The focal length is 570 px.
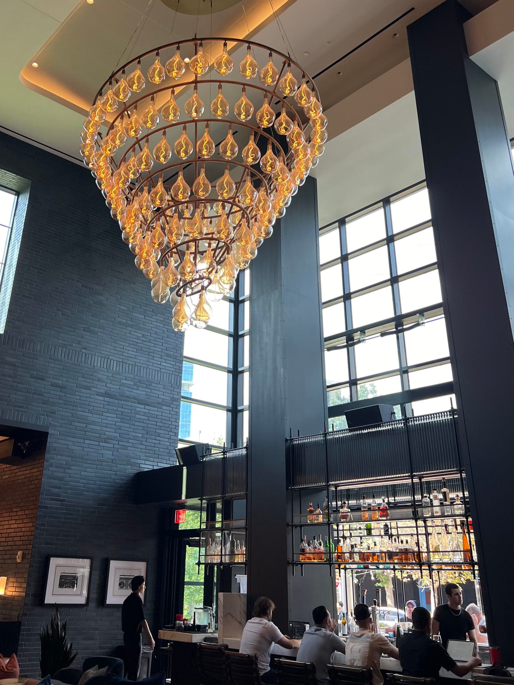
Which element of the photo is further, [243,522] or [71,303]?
[71,303]

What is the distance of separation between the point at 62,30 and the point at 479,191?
18.9 feet

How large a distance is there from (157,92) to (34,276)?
548 cm

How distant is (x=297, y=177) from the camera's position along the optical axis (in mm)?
4945

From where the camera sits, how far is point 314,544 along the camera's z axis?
6422 millimetres

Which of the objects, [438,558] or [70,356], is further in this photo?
[70,356]

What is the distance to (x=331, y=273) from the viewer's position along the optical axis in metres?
10.5

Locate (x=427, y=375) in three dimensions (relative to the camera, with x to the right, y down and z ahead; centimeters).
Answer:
(253, 49, 851)

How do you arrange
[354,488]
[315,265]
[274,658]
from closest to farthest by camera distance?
[274,658] < [354,488] < [315,265]

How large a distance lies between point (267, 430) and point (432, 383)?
8.90 feet

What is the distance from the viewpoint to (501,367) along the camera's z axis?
205 inches

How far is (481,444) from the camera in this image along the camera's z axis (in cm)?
515

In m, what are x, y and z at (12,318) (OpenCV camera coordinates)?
(-3.62, -0.35, 8.49)

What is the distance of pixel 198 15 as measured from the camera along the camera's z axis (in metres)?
6.80

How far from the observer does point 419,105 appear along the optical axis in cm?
681

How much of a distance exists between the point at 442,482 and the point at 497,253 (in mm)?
2292

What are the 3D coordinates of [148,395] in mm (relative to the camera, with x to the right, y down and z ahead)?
(-1857, 910, 9828)

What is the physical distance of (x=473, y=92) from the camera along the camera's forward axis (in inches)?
254

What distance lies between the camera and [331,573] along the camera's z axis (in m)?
6.82

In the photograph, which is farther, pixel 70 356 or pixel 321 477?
pixel 70 356

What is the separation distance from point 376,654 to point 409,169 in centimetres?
736

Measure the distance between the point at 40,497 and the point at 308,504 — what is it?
3901 millimetres

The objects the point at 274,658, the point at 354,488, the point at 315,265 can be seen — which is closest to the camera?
the point at 274,658
